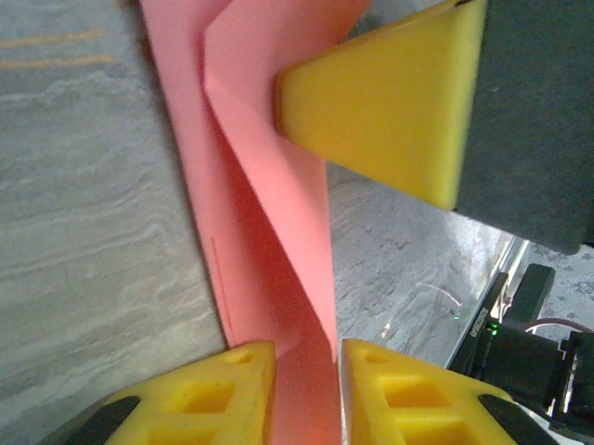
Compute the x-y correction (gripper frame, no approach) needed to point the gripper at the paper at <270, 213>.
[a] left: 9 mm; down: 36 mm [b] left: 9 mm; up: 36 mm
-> b
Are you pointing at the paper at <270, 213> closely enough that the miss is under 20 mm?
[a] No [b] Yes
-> a
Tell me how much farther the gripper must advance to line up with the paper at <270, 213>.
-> 11 mm.
